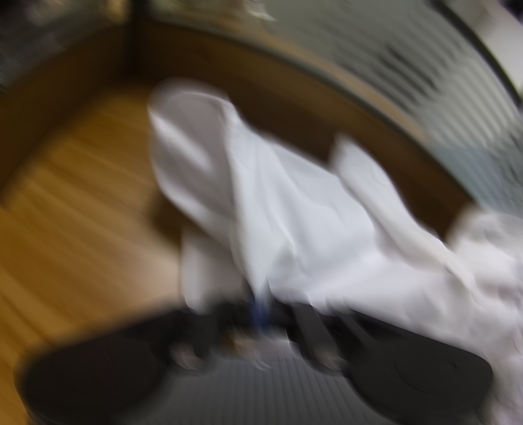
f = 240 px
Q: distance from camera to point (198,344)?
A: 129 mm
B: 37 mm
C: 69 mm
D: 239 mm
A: C
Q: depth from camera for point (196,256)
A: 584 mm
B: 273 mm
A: B
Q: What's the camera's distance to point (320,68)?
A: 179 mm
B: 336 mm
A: B
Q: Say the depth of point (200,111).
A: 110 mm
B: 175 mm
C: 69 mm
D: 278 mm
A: B
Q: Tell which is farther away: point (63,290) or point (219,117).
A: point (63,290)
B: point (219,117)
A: A
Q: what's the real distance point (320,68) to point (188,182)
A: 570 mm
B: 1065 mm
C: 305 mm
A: C
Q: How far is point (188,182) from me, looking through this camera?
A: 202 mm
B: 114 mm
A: A
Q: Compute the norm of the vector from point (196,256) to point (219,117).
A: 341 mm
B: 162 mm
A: B
